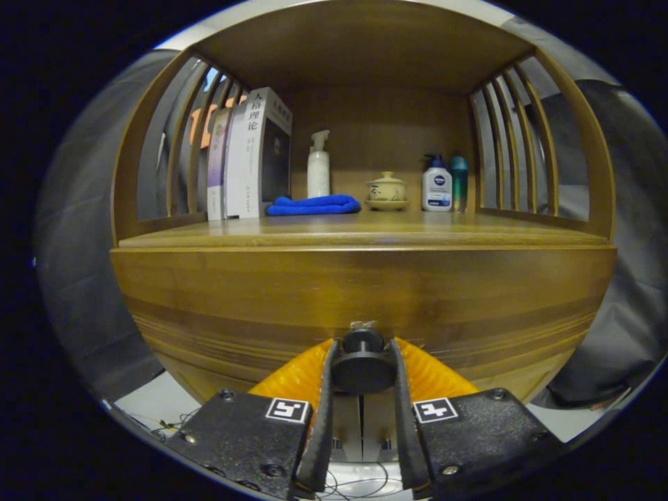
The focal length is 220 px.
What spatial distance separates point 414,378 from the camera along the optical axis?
87mm

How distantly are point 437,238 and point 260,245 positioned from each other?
11.5 centimetres

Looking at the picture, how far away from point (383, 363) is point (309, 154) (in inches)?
17.47

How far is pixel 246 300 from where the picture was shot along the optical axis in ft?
0.480

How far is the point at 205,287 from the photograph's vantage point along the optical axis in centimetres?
15.0

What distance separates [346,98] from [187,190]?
40.7 cm

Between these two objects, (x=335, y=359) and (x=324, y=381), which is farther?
(x=335, y=359)

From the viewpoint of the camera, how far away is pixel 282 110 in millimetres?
361

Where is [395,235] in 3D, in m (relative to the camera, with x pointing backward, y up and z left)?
(-0.136, 0.011, -0.038)

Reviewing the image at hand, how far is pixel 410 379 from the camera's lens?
0.086 m

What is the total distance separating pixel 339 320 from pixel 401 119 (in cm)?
49.4

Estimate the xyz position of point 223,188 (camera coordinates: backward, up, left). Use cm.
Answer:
(-33.2, 11.7, 19.0)

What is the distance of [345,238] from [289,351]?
103 mm

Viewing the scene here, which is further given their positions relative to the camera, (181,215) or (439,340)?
(181,215)

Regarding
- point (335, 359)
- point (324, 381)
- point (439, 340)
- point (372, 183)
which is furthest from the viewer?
point (372, 183)

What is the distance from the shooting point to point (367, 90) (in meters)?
0.392

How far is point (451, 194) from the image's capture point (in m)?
0.405

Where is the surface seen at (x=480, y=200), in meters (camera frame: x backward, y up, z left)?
(-0.404, 0.131, -0.316)

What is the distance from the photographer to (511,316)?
0.124m

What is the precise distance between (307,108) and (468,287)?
0.530 meters

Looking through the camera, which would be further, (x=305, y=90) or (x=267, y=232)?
(x=305, y=90)

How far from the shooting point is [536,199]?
222 mm

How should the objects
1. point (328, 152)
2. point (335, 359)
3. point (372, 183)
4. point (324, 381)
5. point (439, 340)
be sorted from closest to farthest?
point (324, 381)
point (335, 359)
point (439, 340)
point (372, 183)
point (328, 152)
